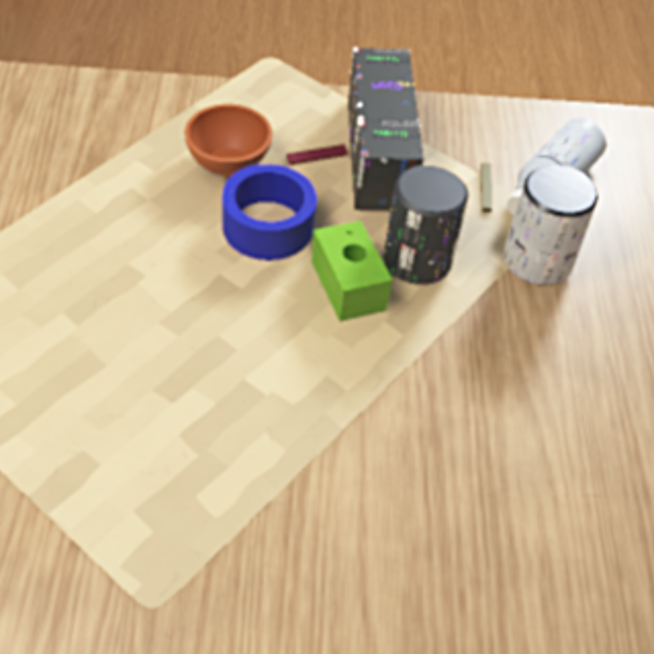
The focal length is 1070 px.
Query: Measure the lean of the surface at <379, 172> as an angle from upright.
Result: 0 degrees.
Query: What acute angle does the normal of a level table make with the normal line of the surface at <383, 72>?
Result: 0 degrees.
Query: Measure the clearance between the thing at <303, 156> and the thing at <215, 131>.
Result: 3.2 centimeters.
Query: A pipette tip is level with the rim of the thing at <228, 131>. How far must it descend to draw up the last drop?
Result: 4.4 centimeters.
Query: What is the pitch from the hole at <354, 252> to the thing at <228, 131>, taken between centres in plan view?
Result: 22.5 centimeters.
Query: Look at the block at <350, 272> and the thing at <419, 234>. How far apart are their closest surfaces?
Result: 2.1 centimeters.
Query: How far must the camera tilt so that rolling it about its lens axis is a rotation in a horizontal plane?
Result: 39 degrees.
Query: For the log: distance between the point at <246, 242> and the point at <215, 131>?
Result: 18.2 centimeters.
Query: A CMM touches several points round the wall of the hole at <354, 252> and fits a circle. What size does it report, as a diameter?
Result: 2.6 centimeters.
